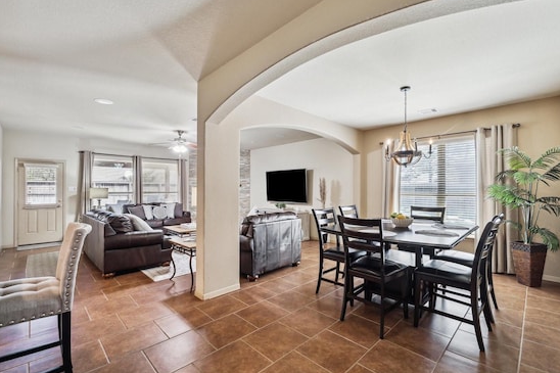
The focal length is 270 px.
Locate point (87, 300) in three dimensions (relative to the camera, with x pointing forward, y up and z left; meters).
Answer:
(3.07, -1.29, 2.16)

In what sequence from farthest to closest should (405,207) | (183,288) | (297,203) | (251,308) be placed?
(297,203) > (405,207) > (183,288) > (251,308)

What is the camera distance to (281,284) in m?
3.55

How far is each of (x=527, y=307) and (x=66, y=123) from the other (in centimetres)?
759

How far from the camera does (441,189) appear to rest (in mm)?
4748

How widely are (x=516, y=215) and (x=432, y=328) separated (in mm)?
2654

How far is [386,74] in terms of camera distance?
3031mm

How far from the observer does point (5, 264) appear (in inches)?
182

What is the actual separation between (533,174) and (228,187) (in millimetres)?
3815

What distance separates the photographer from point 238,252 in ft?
11.2

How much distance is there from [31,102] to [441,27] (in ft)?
17.4

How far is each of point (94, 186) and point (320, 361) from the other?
7.15 m

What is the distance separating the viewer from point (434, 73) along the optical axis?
298 cm

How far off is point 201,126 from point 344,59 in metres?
1.70

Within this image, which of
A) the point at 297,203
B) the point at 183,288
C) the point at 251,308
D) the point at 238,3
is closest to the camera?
the point at 238,3

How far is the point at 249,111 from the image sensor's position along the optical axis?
3.58 metres

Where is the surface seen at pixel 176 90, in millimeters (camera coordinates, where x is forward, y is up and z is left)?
(3557, 1231, 1330)

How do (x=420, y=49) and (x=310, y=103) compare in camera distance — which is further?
(x=310, y=103)

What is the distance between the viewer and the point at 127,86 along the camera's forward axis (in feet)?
11.3

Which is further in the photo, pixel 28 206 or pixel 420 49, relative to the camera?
pixel 28 206

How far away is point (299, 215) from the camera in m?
6.67

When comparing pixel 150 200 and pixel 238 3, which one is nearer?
pixel 238 3

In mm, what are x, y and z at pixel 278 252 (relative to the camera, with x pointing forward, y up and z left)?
(4072, -1001, 20)
